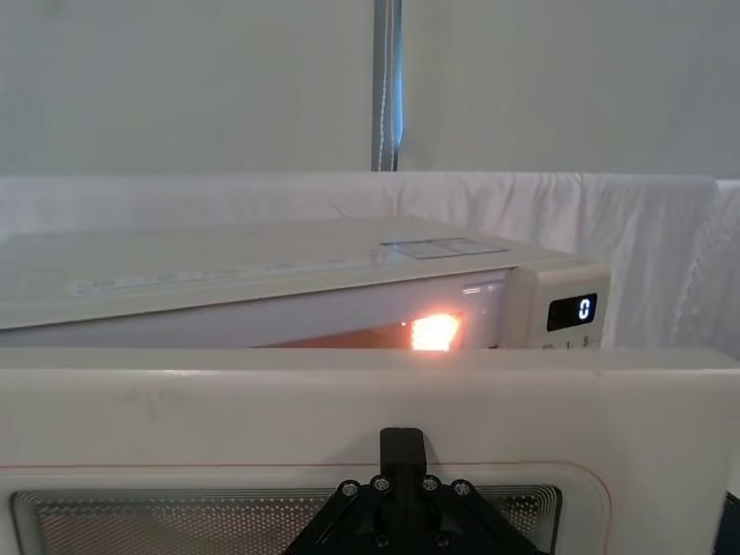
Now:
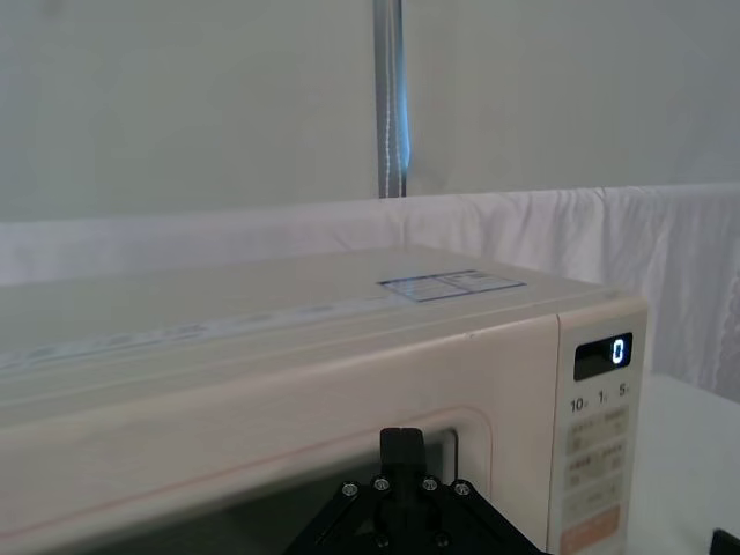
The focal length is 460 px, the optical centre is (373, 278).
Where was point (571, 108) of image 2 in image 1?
[557, 95]
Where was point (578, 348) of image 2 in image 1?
[551, 303]
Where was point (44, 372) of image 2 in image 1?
[115, 296]
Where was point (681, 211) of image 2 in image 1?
[651, 198]
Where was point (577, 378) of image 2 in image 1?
[549, 329]
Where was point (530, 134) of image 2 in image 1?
[517, 118]
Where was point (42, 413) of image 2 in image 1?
[130, 322]
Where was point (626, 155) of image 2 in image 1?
[605, 143]
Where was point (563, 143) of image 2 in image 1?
[547, 129]
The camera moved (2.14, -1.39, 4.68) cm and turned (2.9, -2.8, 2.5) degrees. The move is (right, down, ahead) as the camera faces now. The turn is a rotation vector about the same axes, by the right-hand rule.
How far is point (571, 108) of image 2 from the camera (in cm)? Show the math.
Match in image 1: (557, 95)
Lens distortion: small
With the camera's turn undone = (557, 95) rotated by (-2.9, 2.8, -2.5) degrees = (572, 110)
Disparity in y = 110 - 108 = 2 px, too small to triangulate
Estimated depth ≈ 97.8 cm
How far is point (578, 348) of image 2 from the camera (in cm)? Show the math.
Match in image 1: (551, 303)
Lens distortion: small
With the camera's turn undone = (551, 303) rotated by (-2.9, 2.8, -2.5) degrees = (580, 319)
Disparity in y = 319 - 348 = -29 px
Pixels from centre = 319 - 278 = 41 px
Depth = (focal length * move down - pixels from centre * move ahead) / disparity = (460 * (-1.39) - 41 * 4.68) / (-29) = (-639.4 - 191.88) / (-29) = -831.28 / (-29) = 28.7 cm
